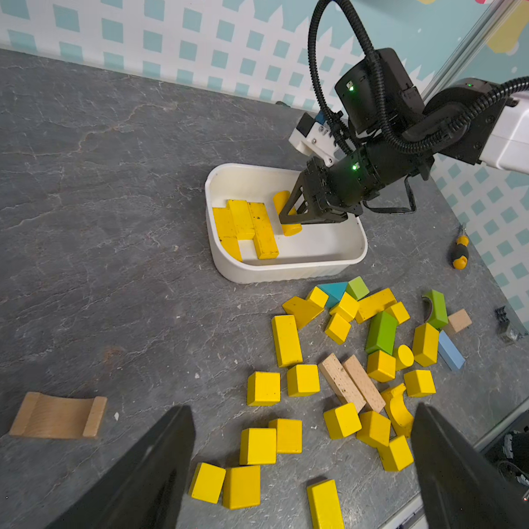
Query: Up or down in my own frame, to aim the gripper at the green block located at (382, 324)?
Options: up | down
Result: down
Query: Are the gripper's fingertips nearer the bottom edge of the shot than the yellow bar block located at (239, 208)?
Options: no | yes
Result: yes
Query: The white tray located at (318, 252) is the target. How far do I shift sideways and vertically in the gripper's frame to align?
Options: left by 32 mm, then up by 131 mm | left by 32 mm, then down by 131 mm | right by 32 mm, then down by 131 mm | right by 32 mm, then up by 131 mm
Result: right by 32 mm, then down by 131 mm
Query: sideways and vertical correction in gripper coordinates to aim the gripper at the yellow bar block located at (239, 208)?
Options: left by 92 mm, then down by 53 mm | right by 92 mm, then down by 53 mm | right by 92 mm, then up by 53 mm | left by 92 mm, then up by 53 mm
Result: left by 92 mm, then down by 53 mm
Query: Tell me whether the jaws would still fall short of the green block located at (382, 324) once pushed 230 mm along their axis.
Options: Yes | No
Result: Yes
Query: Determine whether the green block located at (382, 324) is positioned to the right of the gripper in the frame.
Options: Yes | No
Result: Yes
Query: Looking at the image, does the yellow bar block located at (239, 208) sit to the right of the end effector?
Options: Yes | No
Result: No
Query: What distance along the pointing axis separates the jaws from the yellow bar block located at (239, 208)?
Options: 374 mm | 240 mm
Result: 374 mm
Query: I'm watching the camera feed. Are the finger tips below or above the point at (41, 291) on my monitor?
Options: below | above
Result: below
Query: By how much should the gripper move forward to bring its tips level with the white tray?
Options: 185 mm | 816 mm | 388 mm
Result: 388 mm
